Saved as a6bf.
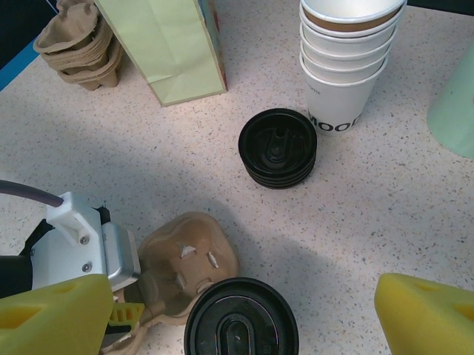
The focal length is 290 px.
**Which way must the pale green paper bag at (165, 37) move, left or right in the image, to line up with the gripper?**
right

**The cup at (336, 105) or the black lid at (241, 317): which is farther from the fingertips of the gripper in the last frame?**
cup

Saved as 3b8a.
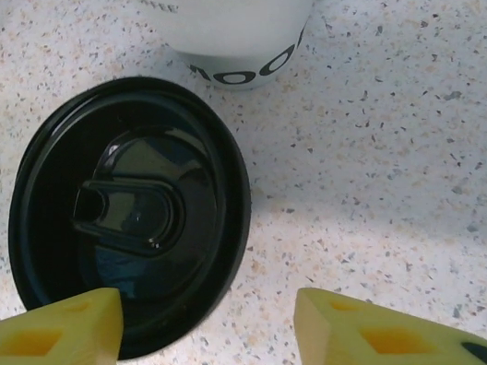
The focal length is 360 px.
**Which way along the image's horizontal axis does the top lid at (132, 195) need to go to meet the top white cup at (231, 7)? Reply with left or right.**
right

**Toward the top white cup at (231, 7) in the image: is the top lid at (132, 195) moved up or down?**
up

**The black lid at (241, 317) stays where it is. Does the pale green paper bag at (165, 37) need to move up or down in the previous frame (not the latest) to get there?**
down

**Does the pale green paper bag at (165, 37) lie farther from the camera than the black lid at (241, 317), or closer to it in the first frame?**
farther

